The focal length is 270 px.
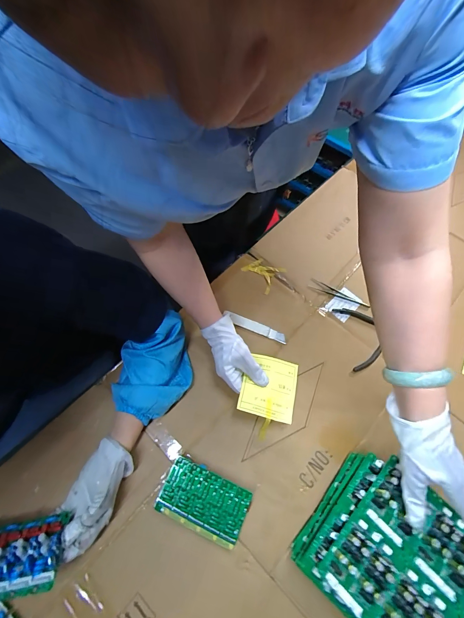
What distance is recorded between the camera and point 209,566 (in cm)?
40.4

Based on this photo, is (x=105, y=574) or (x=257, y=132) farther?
(x=105, y=574)

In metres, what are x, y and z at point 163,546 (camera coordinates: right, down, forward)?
(-0.104, 0.360, 0.414)

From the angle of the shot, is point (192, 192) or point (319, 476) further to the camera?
point (319, 476)

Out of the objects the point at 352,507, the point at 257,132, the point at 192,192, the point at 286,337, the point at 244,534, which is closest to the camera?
the point at 257,132

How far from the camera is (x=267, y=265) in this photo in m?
0.619

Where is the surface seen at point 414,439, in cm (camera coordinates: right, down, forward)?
(20.5, 14.7, 30.8)

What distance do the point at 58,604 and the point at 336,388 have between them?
52.7 centimetres

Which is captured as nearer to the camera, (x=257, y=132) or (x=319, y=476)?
(x=257, y=132)

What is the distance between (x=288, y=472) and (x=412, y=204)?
0.430 meters

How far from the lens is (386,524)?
0.348 m

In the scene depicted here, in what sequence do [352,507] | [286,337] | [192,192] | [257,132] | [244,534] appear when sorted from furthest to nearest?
[286,337] → [244,534] → [352,507] → [192,192] → [257,132]

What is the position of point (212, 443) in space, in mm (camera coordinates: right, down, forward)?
(-33, 230, 466)

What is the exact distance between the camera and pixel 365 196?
0.305 meters

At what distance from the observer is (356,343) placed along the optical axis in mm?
549

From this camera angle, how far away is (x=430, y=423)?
30.1 centimetres

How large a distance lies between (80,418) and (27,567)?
0.602 ft

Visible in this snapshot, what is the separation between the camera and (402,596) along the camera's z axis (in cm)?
31.5

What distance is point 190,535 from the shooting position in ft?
1.381

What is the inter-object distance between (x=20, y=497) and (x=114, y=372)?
0.216 m

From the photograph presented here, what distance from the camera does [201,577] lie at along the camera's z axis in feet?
1.306

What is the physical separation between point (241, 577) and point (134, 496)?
19.5cm

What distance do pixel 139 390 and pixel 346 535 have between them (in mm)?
342
